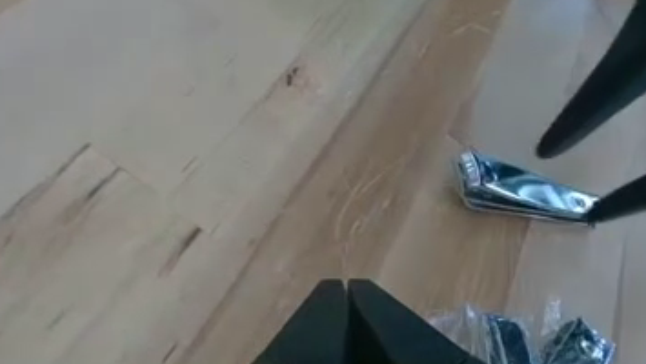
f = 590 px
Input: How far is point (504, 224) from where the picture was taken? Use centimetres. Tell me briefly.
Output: In this image, the depth of point (504, 224) is roughly 22 centimetres.
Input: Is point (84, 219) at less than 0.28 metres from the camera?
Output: yes
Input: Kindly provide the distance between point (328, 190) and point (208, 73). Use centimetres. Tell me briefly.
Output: Straight-line distance, point (328, 190) to point (208, 73): 5 centimetres.
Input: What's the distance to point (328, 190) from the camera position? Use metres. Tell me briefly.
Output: Relative to the camera, point (328, 190) sits at a depth of 0.19 metres.
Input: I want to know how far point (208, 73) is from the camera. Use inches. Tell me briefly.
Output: From the lens, point (208, 73) is about 7 inches away.
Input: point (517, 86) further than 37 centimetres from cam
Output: no
